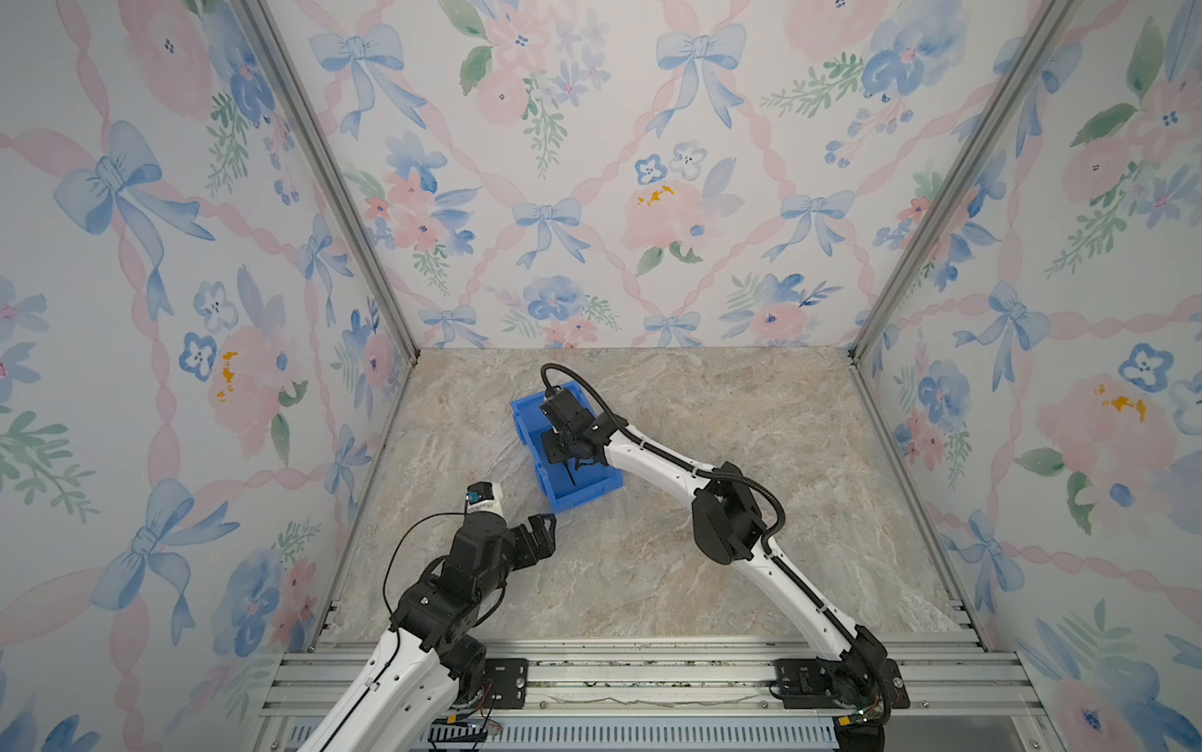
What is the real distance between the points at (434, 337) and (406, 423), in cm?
26.1
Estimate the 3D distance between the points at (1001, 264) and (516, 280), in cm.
94.5
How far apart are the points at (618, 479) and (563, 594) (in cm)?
23.5
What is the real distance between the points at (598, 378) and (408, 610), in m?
0.717
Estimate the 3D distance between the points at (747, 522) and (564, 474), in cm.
43.2
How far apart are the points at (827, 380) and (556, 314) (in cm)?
69.7
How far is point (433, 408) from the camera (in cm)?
111.5
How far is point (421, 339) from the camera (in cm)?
123.5
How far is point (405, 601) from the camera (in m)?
0.565
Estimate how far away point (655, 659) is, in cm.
78.9
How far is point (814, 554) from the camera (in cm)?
89.6
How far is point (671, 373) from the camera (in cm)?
118.6
